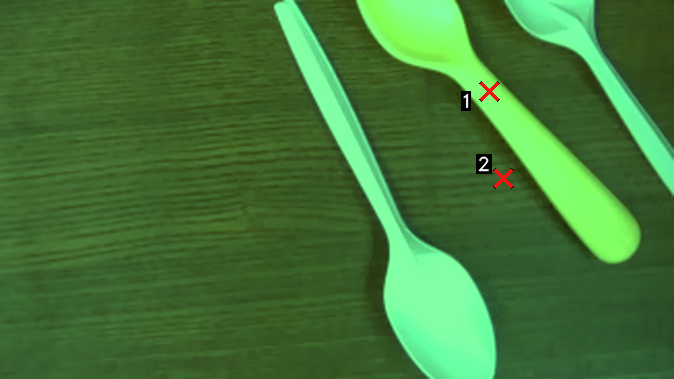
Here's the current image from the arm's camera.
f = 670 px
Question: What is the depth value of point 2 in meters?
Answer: 0.273 m

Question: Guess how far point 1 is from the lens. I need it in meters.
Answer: 0.262 m

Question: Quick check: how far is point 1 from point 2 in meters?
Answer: 0.036 m

